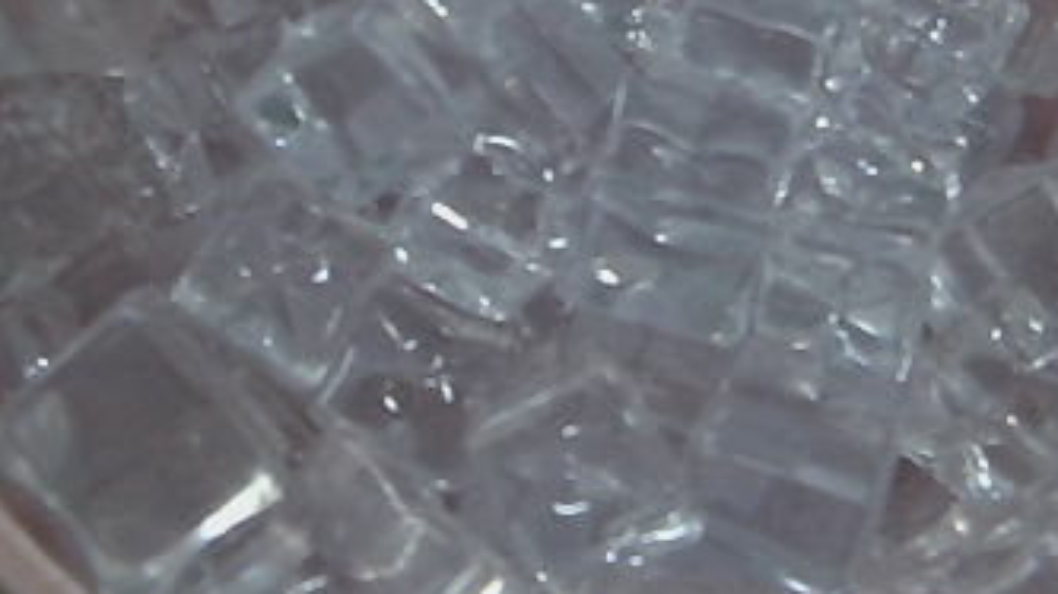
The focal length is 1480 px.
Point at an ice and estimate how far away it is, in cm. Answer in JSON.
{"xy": [131, 439], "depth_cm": 14.9}
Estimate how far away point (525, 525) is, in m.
0.158
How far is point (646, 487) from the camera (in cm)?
16.1
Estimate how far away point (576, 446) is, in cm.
16.3
